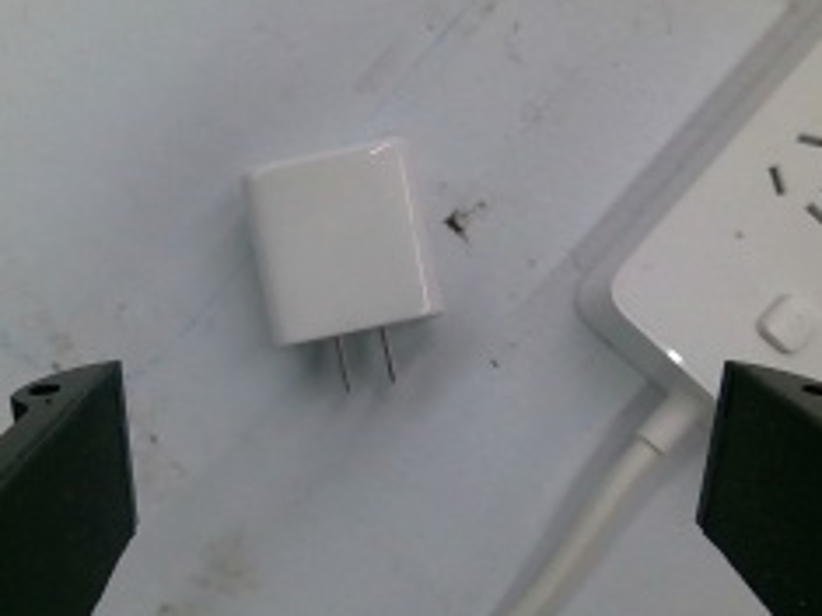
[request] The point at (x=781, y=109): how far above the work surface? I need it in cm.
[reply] Its height is 2.8 centimetres.
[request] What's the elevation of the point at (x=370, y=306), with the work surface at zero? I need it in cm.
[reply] It's 2.8 centimetres up.
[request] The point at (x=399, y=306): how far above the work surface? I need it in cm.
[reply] Its height is 2.8 centimetres.
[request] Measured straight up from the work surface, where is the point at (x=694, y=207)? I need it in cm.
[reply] Its height is 2.9 centimetres.
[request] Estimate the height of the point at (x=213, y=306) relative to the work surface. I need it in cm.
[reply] Its height is 0.0 centimetres.
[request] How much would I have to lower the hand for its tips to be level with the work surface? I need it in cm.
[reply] The drop is 11.4 centimetres.
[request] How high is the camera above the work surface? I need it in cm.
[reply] The camera is at 22.7 centimetres.
